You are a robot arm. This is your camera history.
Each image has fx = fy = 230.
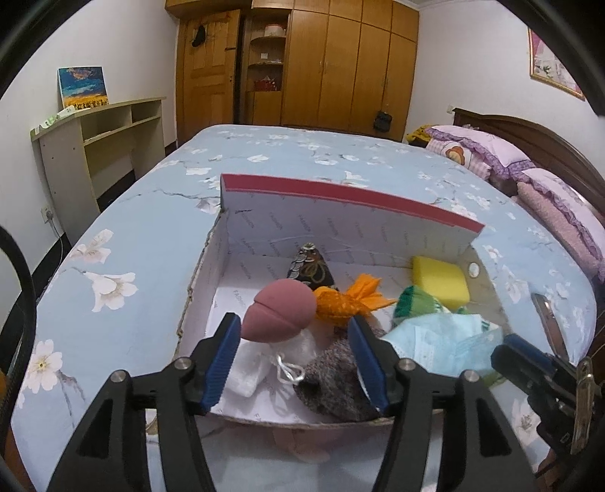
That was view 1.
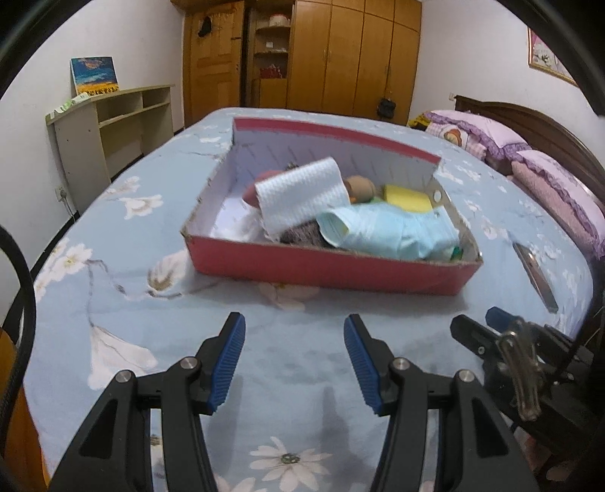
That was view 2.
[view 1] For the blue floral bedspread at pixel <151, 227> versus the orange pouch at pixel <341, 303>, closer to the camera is the orange pouch.
